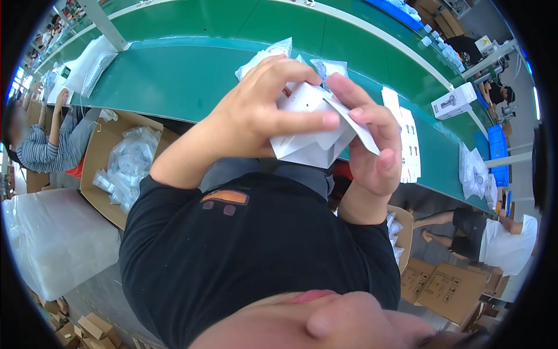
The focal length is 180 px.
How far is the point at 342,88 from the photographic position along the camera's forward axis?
144 mm

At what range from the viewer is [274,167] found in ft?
1.991

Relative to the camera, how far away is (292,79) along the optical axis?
0.137 m

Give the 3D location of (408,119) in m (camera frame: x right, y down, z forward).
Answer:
(0.456, -0.168, 0.454)

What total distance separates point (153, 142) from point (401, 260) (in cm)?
166.6

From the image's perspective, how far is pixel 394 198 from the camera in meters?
1.156

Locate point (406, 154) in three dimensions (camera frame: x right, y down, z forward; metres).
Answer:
(0.413, -0.045, 0.437)

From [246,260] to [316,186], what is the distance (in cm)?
43.8

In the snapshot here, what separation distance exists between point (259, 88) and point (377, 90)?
1.682 feet

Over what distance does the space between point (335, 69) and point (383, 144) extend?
1.088ft

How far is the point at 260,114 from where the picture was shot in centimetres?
15.0

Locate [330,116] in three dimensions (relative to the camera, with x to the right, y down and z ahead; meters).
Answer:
(0.040, -0.036, 0.116)

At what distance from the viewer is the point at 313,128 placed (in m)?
0.122

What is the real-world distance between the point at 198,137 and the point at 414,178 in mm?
594

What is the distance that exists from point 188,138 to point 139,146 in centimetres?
97.4

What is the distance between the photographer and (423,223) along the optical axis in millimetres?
875

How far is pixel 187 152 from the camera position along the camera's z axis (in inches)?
8.13

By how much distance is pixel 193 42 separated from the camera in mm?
431
